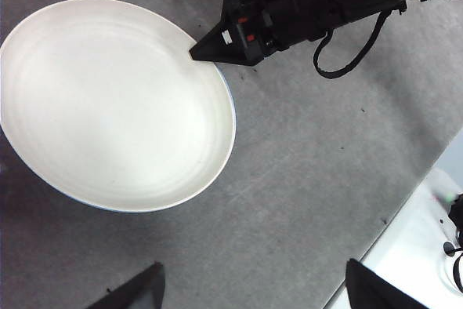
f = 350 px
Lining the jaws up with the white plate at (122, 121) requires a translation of 0.123 m left and 0.011 m up.
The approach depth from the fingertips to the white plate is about 0.220 m.
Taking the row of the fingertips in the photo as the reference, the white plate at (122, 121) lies above it.
